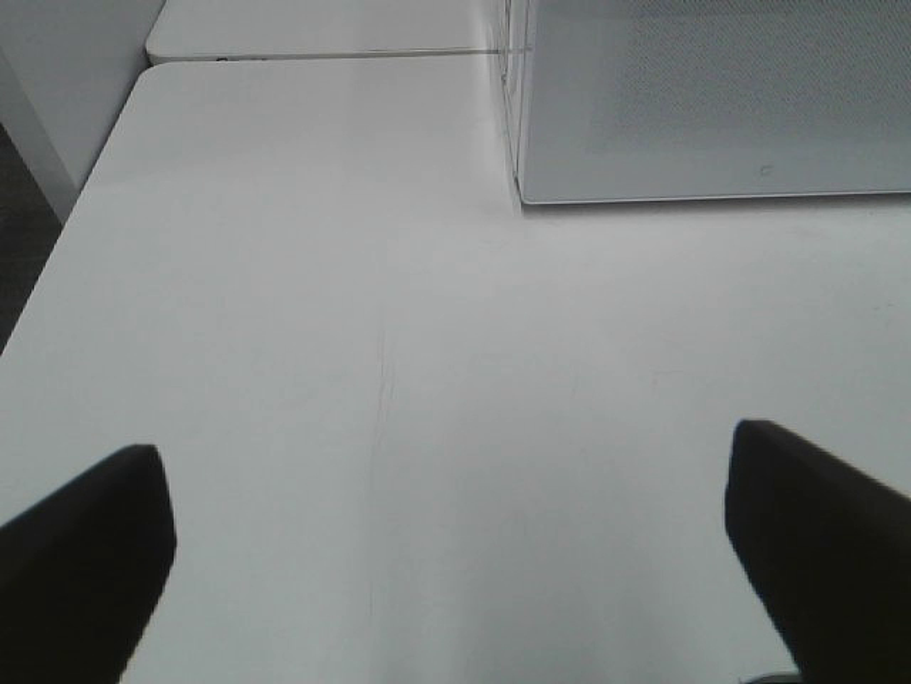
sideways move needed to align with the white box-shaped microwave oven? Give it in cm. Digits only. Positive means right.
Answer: +12.7
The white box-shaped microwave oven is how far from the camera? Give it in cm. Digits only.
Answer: 45.7
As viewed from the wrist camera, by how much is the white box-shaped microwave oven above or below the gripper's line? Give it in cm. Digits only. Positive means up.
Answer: +3.8
